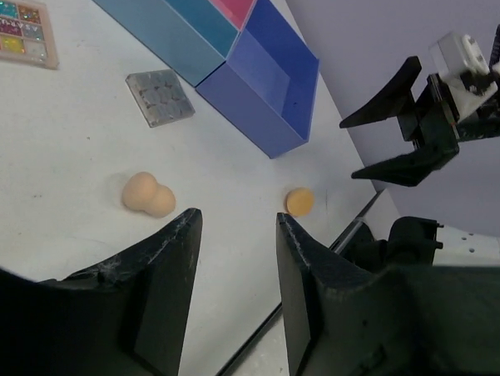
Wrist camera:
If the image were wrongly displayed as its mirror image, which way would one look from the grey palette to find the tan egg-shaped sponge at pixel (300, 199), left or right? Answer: Left.
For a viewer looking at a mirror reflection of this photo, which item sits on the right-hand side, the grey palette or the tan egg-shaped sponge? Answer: The grey palette.
